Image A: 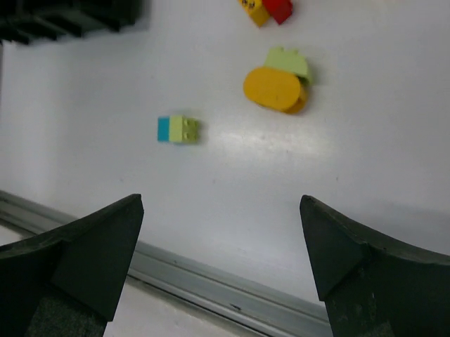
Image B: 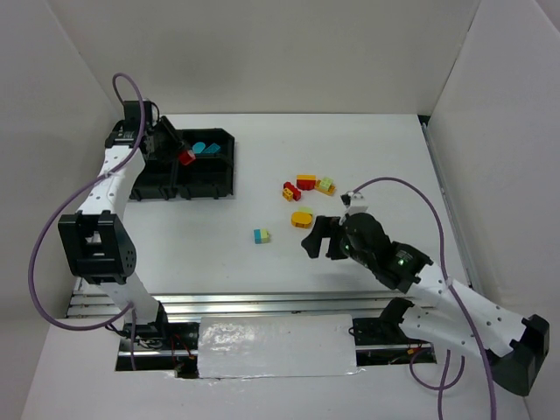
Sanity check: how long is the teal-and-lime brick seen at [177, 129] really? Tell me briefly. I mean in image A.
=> It's about 2.1 inches long.
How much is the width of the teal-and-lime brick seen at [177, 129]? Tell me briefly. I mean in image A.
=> About 1.3 inches, judging by the image.
